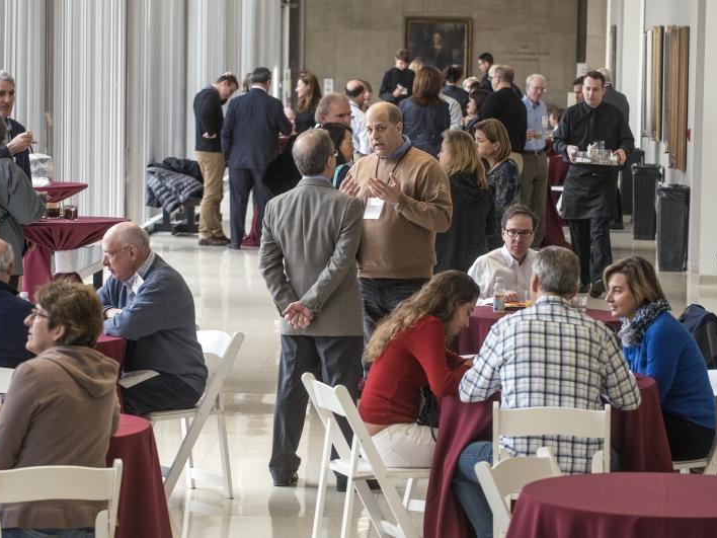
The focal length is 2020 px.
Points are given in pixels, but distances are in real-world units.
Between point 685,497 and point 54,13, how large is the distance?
1072 centimetres

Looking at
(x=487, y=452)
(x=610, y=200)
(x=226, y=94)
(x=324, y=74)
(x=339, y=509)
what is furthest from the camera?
(x=324, y=74)

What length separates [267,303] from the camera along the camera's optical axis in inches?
603

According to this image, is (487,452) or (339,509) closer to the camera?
(487,452)

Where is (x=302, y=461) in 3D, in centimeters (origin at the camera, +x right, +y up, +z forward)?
(-25, -84, 880)

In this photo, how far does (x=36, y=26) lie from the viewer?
1418cm

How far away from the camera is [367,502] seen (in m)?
6.86

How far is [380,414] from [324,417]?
22 cm

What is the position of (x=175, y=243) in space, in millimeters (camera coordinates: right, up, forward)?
(-1865, 258, 20556)

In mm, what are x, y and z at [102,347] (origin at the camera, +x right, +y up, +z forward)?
(-942, -287, 7423)

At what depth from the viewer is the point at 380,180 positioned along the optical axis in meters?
8.51

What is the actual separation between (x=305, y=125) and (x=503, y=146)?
287 inches

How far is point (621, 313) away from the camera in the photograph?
24.0ft

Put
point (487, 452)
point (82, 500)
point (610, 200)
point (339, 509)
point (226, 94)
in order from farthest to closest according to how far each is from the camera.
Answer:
1. point (226, 94)
2. point (610, 200)
3. point (339, 509)
4. point (487, 452)
5. point (82, 500)

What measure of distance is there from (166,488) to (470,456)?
1.32 metres

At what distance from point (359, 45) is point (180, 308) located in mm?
34815

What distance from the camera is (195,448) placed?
9.09 meters

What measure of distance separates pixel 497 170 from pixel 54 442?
7765 mm

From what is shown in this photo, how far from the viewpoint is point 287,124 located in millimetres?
19630

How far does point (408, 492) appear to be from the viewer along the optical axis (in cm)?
743

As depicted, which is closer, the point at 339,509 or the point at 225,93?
the point at 339,509

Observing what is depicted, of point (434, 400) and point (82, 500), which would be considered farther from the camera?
point (434, 400)

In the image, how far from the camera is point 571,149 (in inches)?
604
